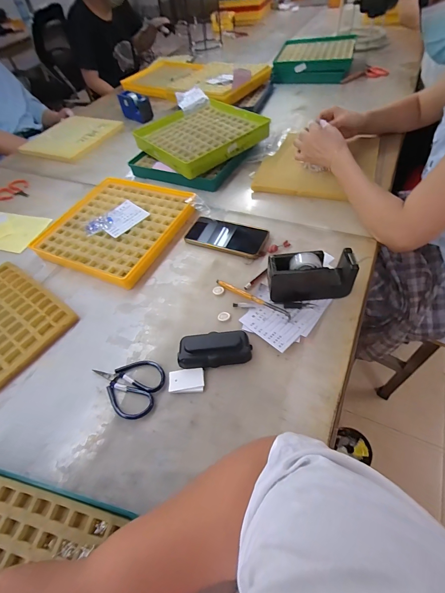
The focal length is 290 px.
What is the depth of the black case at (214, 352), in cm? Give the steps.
Edge pixels: (177, 355), (251, 346)
True size parallel to the image plane ≈ 11.2 cm
Apparent size = sqrt((251 - 177)^2 + (355 - 346)^2) = 75 px
Distance from the camera = focal length * true size / apparent size = 290 * 11.2 / 75 = 43.3 cm
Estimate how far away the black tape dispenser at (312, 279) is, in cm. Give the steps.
Edge pixels: (267, 279), (359, 270)
True size parallel to the image plane ≈ 14.9 cm
Apparent size = sqrt((359 - 267)^2 + (279 - 270)^2) = 92 px
Distance from the camera = focal length * true size / apparent size = 290 * 14.9 / 92 = 47.0 cm
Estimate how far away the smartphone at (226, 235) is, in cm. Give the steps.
Edge pixels: (190, 228), (265, 245)
True size parallel to the image plane ≈ 16.0 cm
Apparent size = sqrt((265 - 190)^2 + (245 - 228)^2) = 77 px
Distance from the camera = focal length * true size / apparent size = 290 * 16.0 / 77 = 60.3 cm
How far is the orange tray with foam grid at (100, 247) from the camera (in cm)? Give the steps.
Edge pixels: (30, 246), (192, 194)
True size parallel to the image plane ≈ 38.0 cm
Apparent size = sqrt((192 - 30)^2 + (246 - 194)^2) = 170 px
Distance from the camera = focal length * true size / apparent size = 290 * 38.0 / 170 = 64.8 cm
